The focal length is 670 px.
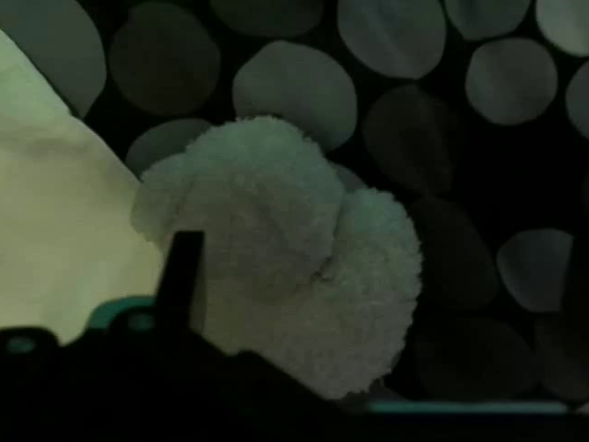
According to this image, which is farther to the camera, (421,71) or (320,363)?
(421,71)

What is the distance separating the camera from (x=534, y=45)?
0.293m

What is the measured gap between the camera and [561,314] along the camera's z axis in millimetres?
304

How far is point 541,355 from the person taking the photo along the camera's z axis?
30.4 cm

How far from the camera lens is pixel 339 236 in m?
0.245

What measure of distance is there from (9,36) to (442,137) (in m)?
0.198

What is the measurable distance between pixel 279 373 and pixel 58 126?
0.226 meters

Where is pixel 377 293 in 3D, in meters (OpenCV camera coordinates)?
(0.029, 0.026, 0.243)

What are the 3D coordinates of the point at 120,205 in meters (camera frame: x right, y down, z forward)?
(-0.076, -0.007, 0.288)

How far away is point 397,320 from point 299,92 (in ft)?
0.352

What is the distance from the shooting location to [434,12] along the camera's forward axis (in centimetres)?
29.4

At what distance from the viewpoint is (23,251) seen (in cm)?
29.1

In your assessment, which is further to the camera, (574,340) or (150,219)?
(574,340)

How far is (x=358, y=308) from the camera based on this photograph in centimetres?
24.2

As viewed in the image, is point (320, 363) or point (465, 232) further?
point (465, 232)

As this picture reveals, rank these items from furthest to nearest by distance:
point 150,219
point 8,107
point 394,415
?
1. point 8,107
2. point 150,219
3. point 394,415

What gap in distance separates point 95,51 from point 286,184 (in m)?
0.122

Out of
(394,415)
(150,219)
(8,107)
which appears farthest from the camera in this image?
(8,107)

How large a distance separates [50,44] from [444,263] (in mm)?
200

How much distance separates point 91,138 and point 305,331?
5.06 inches

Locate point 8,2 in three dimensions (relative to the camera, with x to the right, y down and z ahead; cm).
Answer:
(-12.9, -9.9, 29.0)

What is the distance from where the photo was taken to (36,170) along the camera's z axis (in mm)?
289

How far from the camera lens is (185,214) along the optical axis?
9.12 inches
